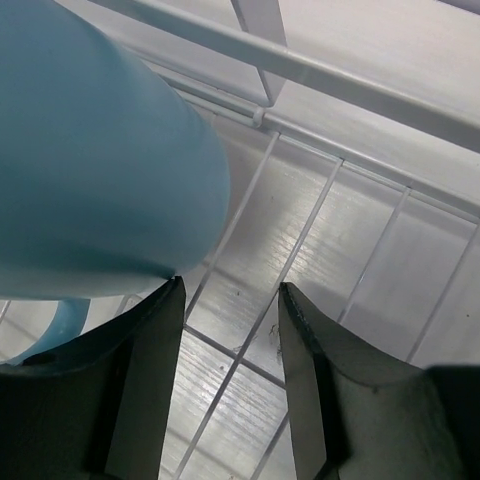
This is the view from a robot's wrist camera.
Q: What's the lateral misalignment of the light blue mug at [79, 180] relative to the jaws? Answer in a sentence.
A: The TCP must translate sideways to align with the light blue mug at [79, 180], by 1.1 in to the left.
